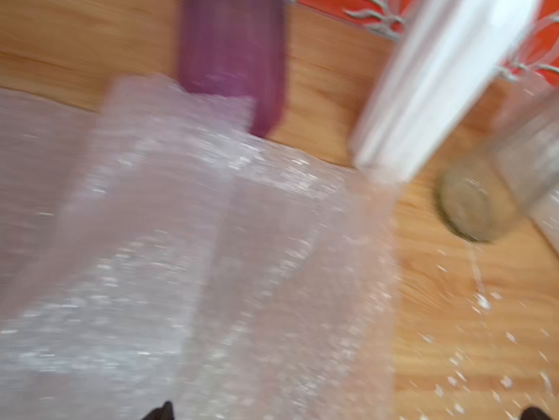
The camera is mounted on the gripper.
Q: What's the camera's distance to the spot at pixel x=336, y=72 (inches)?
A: 17.5 in
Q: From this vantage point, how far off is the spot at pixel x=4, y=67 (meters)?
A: 0.367 m
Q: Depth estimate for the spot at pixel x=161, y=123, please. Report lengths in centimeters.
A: 28.9 cm
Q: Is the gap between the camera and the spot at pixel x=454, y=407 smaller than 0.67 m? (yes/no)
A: Yes
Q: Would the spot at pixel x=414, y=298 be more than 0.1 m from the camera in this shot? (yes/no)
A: Yes
